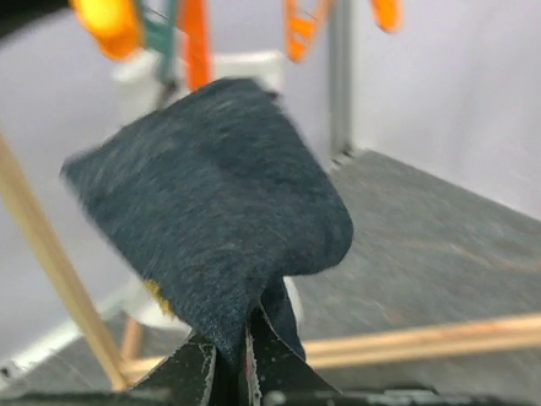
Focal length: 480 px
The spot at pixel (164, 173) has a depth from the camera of 11.8 centimetres.
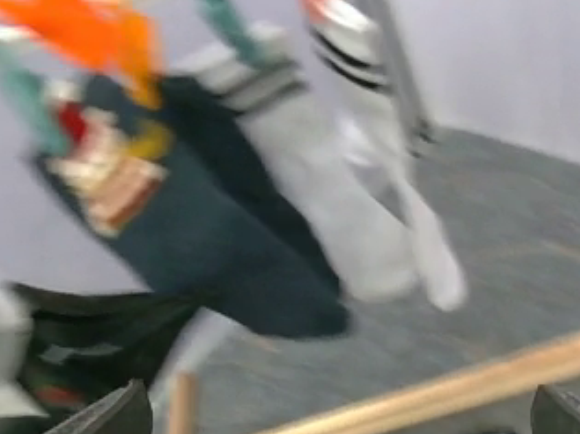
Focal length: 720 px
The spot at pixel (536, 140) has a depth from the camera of 83.4 centimetres.
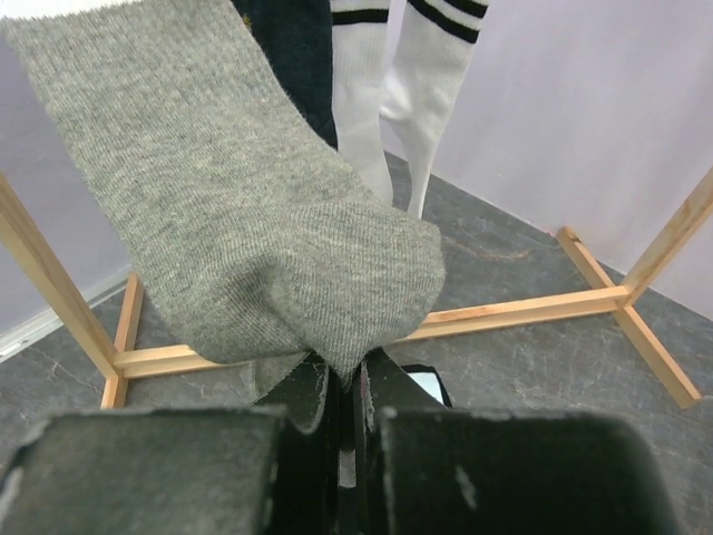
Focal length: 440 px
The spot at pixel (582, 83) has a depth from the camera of 52.3 centimetres.
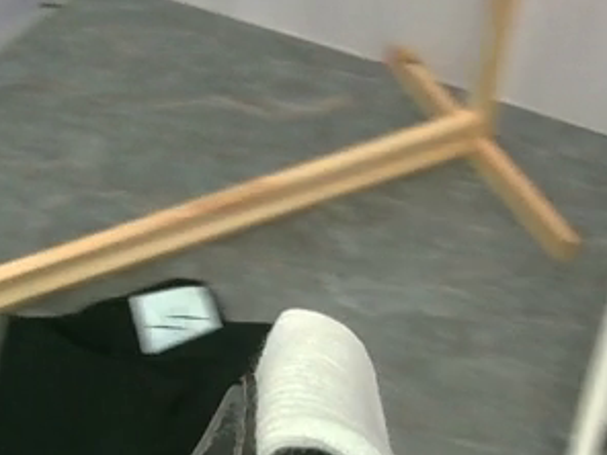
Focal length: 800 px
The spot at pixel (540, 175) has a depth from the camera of 67.8 centimetres.
